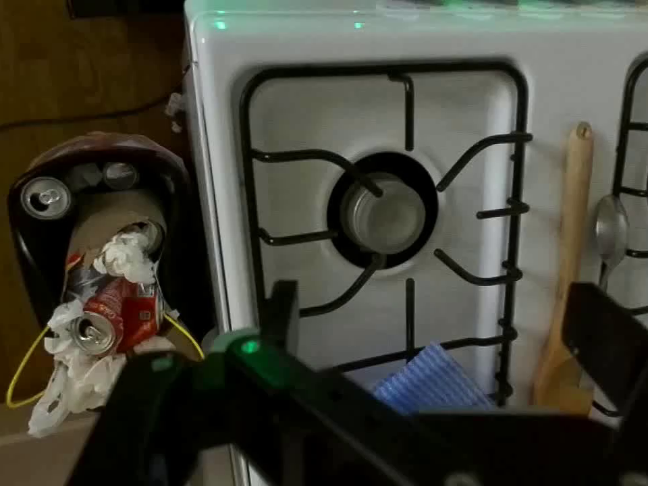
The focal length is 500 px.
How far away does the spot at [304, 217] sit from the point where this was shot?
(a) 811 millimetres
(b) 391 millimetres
(b)

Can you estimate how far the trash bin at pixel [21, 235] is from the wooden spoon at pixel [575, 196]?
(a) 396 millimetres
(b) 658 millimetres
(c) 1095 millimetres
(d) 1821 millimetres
(b)

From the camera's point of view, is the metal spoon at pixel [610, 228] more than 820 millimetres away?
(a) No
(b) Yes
(a)

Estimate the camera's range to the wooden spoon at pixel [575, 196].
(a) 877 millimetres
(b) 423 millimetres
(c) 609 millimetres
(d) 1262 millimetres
(b)

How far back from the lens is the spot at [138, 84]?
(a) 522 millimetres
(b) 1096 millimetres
(b)

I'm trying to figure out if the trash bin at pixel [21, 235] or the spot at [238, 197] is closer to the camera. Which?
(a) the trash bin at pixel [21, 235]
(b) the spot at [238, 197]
(b)

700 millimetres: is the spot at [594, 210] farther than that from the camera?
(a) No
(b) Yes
(a)

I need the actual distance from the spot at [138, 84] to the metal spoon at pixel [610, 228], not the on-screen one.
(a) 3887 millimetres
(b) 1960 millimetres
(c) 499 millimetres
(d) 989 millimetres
(d)

